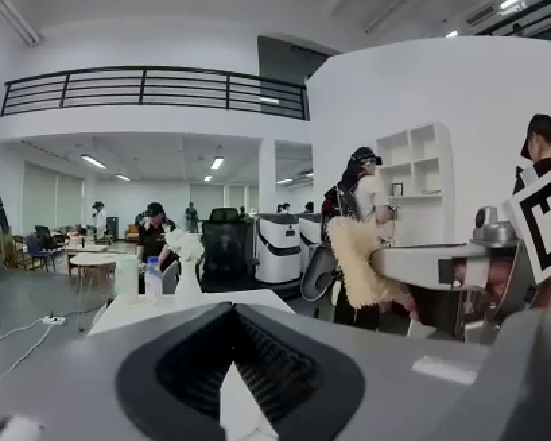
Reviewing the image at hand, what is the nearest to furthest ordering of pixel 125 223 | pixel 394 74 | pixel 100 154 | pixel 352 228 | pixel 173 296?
1. pixel 352 228
2. pixel 173 296
3. pixel 394 74
4. pixel 100 154
5. pixel 125 223

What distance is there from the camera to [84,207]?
4465 millimetres

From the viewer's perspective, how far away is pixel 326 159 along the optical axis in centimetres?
341.1

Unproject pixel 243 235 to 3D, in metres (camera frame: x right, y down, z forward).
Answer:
(-0.372, 0.176, 2.356)

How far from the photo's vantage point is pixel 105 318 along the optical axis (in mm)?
507

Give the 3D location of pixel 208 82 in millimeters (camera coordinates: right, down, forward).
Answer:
(-1150, -2559, 3140)

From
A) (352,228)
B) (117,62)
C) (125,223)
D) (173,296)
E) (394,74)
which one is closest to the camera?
(352,228)

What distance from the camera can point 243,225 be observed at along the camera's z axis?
7.787 feet

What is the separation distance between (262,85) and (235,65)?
677mm

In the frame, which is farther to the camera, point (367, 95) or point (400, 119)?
point (367, 95)

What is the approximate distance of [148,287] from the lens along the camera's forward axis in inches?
26.37

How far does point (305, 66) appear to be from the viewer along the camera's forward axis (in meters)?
4.019

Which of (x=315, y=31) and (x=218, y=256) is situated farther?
(x=315, y=31)

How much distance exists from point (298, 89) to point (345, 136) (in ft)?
6.286

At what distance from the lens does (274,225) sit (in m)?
2.539

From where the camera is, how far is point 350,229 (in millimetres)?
200

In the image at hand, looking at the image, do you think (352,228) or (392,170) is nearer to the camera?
(352,228)

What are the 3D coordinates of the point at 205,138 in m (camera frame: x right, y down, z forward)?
(-1.206, -1.470, 3.279)

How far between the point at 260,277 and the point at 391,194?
186.7 cm

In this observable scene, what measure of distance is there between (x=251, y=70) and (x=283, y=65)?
2.750 feet

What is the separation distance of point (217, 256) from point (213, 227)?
1.131ft

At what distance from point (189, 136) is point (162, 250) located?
213.5 cm

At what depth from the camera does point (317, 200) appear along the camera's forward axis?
3.757 meters
